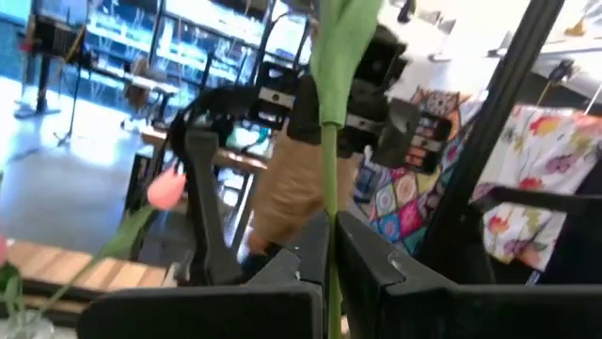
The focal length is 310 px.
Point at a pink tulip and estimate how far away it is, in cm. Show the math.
Location: (166, 188)
Endpoints: (155, 206), (177, 173)
Size in pixels = √((177 − 155)² + (206 − 173)²) = 40 px
Real size ≈ 4.4 cm
Depth = focal length × real size / size in pixels = 310 × 4.4 / 40 = 34.1 cm
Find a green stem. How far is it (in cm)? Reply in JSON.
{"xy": [329, 127], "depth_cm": 10.7}
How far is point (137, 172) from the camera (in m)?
2.256
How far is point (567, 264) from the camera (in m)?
1.771
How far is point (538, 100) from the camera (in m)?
4.161
